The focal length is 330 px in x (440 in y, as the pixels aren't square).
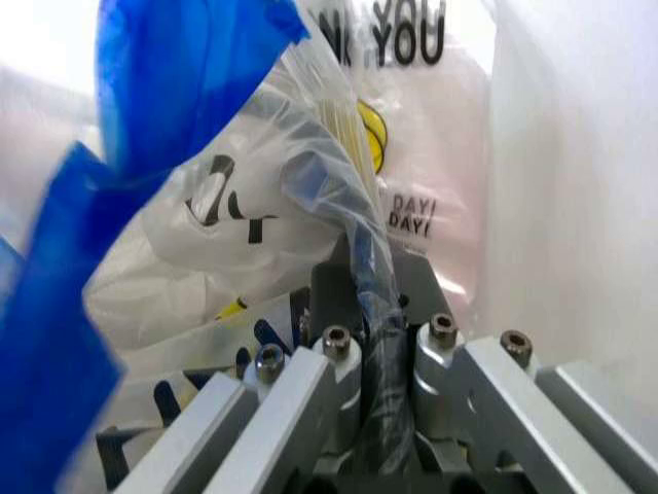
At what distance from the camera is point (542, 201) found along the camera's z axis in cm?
36.8

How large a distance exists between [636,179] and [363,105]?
0.281 meters

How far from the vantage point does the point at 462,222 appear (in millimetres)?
329

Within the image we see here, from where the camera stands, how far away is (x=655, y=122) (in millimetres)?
312

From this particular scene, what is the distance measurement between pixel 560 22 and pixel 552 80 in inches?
1.54

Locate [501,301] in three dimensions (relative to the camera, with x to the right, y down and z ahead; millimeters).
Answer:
(223, 50, 422)

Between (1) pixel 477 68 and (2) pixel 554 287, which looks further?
(2) pixel 554 287

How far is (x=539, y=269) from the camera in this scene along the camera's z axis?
0.393 meters

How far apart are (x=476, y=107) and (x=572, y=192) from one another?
15.8 centimetres

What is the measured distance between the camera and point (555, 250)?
38.0 centimetres

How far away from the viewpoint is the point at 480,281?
13.08 inches

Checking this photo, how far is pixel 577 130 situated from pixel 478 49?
0.147 metres

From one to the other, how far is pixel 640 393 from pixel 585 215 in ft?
0.629

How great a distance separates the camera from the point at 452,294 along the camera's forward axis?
351mm

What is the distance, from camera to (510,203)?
1.249 ft

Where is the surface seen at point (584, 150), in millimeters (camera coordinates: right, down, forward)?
(266, -75, 339)

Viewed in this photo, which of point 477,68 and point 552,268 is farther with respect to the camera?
point 552,268

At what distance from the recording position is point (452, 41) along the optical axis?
0.934 ft

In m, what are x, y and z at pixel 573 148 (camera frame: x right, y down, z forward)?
(0.257, -0.077, 0.342)

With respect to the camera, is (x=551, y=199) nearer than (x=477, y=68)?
No

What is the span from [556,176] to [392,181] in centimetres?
17.5
